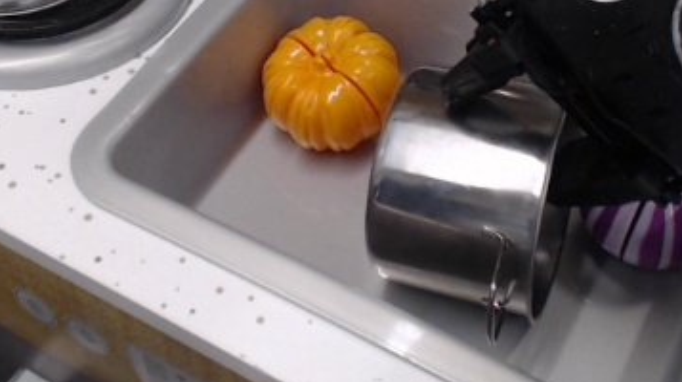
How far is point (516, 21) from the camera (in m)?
0.389
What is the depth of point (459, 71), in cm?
41.0
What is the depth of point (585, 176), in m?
0.416
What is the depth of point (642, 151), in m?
0.406
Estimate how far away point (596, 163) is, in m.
0.422
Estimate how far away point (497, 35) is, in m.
0.393
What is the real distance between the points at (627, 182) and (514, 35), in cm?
6.5
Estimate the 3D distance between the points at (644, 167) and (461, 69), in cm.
7.1
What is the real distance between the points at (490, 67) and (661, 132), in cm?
6.1
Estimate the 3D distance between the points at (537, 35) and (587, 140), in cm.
7.0
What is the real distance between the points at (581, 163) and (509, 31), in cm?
7.0
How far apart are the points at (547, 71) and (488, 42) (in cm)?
2.3
